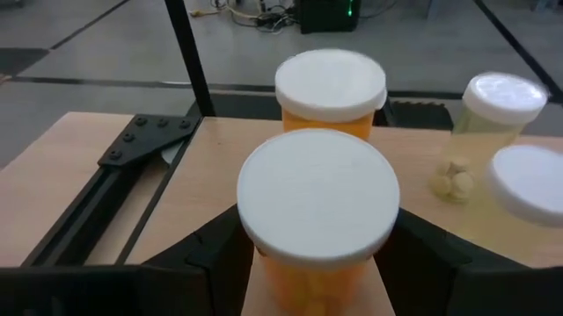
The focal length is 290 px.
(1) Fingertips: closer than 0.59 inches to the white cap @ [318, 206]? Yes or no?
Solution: no
